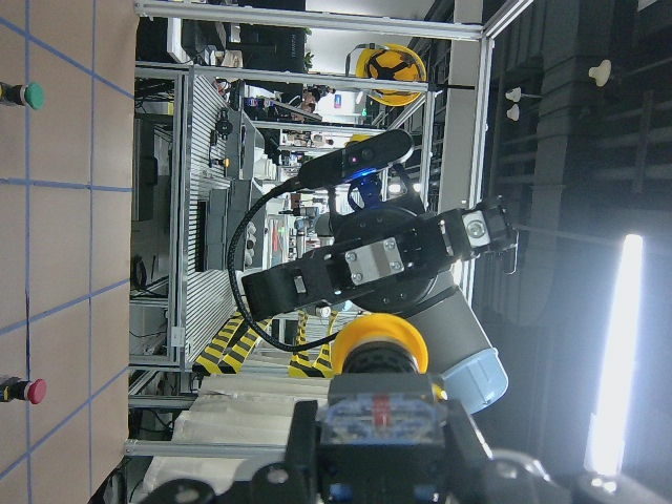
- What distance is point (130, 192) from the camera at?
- 128 centimetres
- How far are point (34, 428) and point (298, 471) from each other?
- 98 centimetres
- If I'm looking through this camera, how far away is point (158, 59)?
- 182 centimetres
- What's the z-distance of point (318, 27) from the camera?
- 129 centimetres
